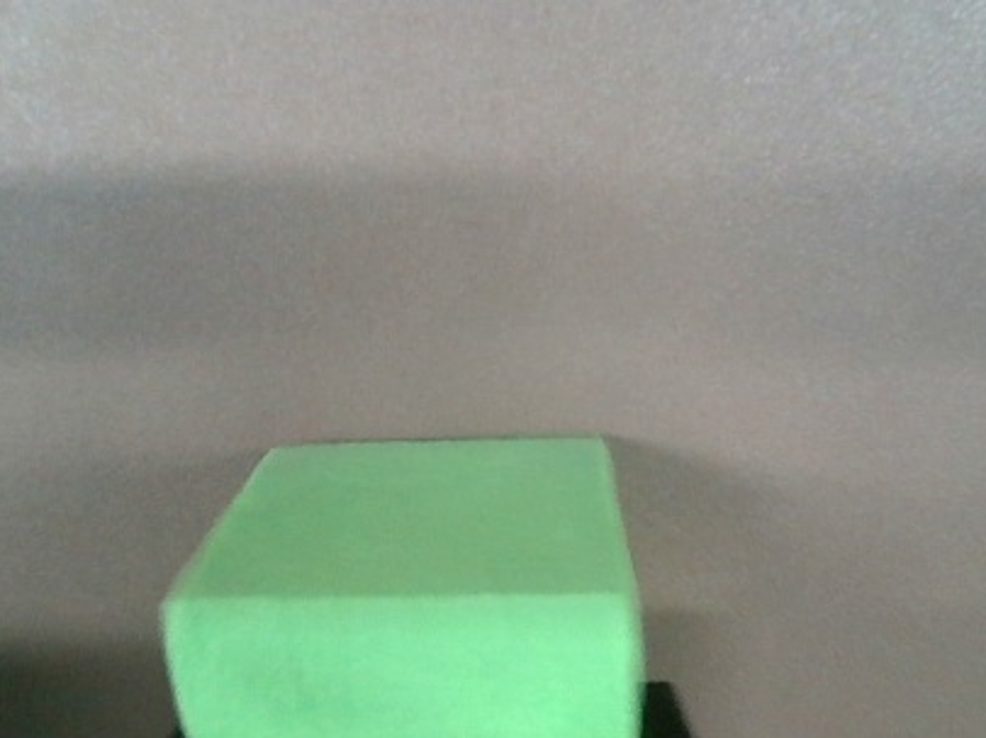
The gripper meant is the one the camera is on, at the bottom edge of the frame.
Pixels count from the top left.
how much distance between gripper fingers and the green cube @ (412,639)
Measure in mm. It's 50 mm.
